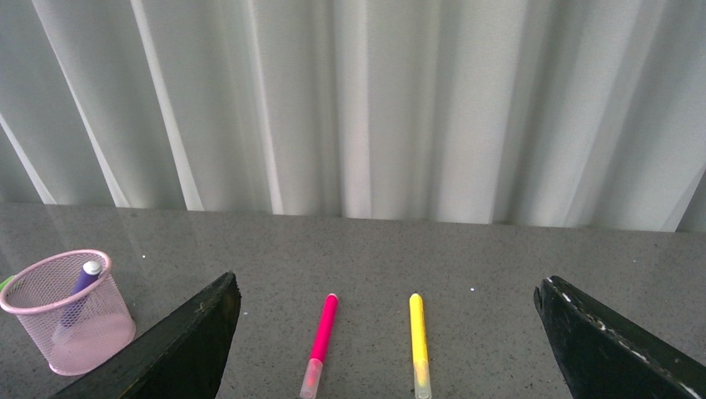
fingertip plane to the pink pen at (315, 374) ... 16 cm.
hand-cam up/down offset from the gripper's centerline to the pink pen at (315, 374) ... Down: 27 cm.
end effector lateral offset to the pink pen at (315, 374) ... Left: 5 cm.
